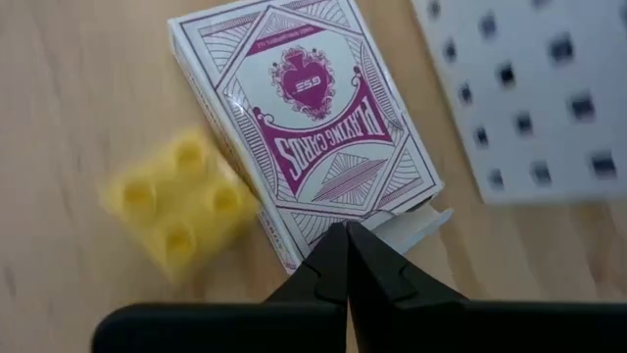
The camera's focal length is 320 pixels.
**Question:** From the camera's view, which of left or right makes the statement 'the card pack seen at (309, 122) lies to the ___ of the yellow block seen at (177, 202)' true?
**Answer:** Right

**Question:** If you edit the photo so the card pack seen at (309, 122) and the yellow block seen at (177, 202) trade places, would the card pack seen at (309, 122) then be on the right or left of the yellow block seen at (177, 202)?
**Answer:** Left

**Question:** If you read the image row by row starting at the top edge, which of the card pack seen at (309, 122) or the yellow block seen at (177, 202) comes up first?
**Answer:** The card pack

